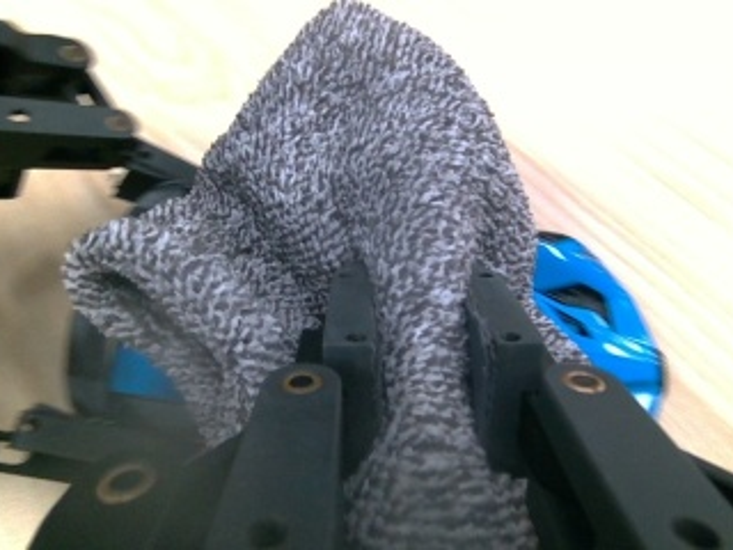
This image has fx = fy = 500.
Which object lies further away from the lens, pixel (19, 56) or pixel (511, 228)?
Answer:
Pixel (19, 56).
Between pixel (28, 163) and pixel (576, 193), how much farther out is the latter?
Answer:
~1.6 inches.
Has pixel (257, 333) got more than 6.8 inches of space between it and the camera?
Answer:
No.
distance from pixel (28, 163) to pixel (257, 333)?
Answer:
~3.7 inches.
